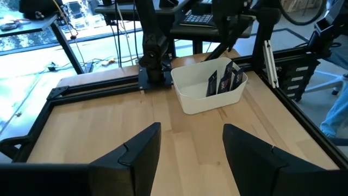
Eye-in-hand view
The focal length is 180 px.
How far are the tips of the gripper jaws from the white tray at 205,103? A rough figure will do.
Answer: 0.39 m
